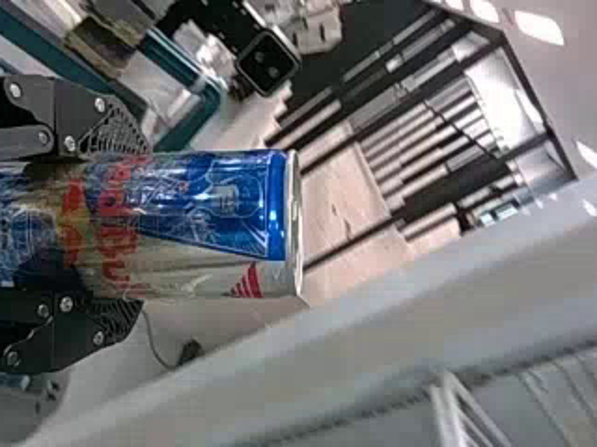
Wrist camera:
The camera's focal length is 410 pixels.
In camera coordinates, point (28, 257) has a depth of 132 mm.
Looking through the camera, point (420, 164) is about 3631 mm away.
Point (329, 176) sits 2328 mm from the camera.
The camera sees point (444, 36) at a depth of 1093 mm.
The depth of point (260, 131) is 1724 mm.
